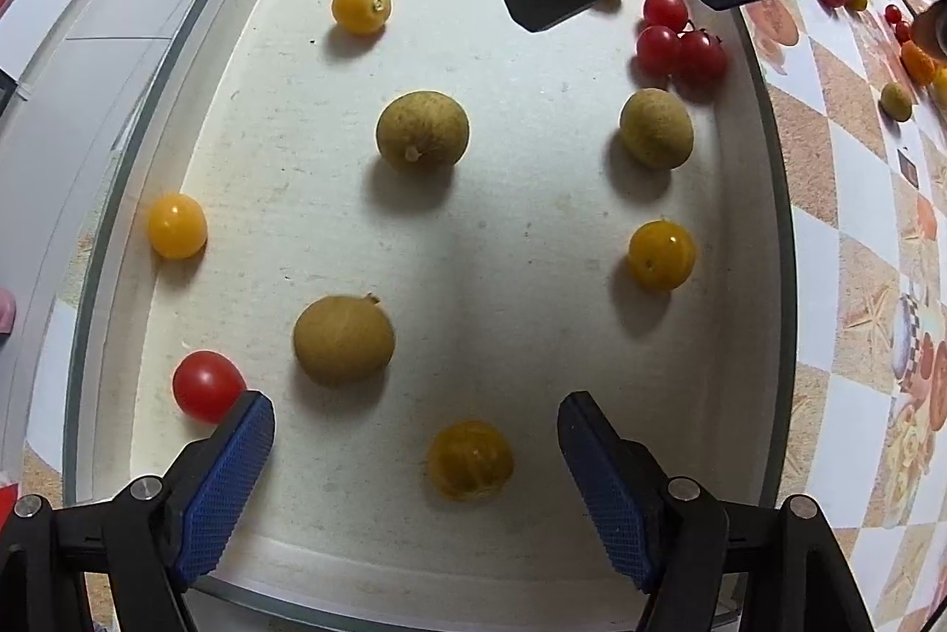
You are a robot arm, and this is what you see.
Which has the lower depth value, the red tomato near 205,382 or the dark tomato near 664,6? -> red tomato
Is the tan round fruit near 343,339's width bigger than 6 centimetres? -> No
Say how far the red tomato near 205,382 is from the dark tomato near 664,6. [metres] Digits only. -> 0.218
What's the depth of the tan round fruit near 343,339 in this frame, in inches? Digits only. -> 4.4
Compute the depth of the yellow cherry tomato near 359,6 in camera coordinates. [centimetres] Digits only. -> 14.0
